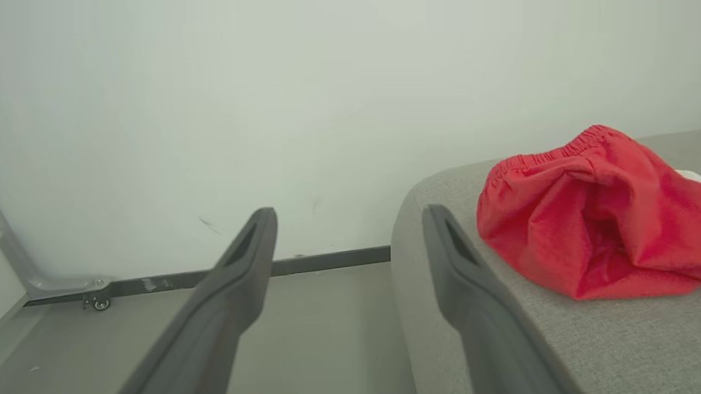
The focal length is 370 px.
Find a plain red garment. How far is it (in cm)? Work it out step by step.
Location: (604, 226)
Edge pixels: (623, 133), (634, 296)
Size in the image = √((634 - 623)² + (296 - 133)²) = 163 px
True size ≈ 12.4 cm
Distance from the camera = focal length · true size / size in the image = 370 · 12.4 / 163 = 28.1 cm
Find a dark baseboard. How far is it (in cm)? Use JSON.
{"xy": [371, 256], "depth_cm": 97.9}
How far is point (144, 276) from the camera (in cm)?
101.6
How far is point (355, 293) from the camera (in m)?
0.913
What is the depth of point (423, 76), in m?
0.745
